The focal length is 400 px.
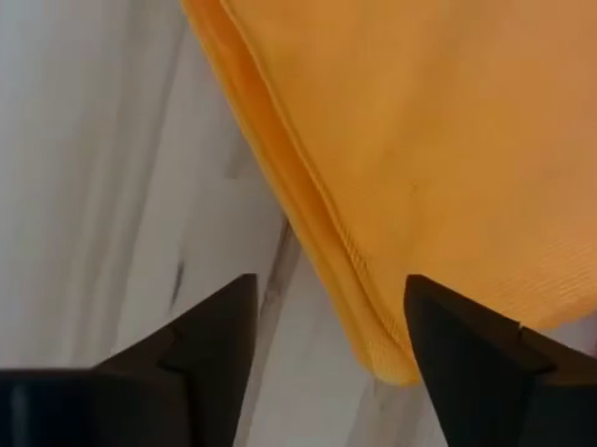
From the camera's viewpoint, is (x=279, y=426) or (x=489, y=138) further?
(x=279, y=426)

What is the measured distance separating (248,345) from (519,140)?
0.418 ft

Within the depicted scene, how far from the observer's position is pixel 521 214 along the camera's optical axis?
0.507 ft

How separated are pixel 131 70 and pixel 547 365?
0.570 ft

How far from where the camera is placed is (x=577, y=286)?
152 mm

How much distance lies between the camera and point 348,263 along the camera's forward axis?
0.16 m

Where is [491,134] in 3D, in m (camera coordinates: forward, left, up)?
(0.153, -0.074, 0.034)

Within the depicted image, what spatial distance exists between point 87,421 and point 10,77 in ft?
0.62

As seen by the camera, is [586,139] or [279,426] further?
[279,426]

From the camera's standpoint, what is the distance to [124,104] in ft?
0.55

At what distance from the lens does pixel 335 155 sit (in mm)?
157

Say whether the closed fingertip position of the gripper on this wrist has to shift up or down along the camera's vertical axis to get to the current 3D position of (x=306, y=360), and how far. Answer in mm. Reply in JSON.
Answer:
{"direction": "down", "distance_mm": 39}

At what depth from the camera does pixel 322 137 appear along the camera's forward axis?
15.7cm

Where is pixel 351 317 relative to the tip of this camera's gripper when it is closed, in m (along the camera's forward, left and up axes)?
(0.054, -0.010, -0.018)

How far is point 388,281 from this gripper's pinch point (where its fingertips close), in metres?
0.06

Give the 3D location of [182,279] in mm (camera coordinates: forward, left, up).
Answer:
(174, 50, -24)

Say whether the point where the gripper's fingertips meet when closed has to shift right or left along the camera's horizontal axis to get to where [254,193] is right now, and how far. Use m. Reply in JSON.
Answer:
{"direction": "left", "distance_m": 0.030}

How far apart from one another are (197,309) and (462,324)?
52 mm

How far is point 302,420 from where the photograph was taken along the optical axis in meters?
0.18

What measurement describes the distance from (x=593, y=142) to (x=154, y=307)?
188 millimetres

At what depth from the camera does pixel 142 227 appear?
0.17 metres

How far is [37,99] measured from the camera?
0.563 feet

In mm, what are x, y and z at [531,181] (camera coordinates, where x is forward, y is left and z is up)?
(153, -90, 16)

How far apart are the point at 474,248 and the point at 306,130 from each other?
81 millimetres

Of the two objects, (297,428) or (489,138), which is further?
(297,428)
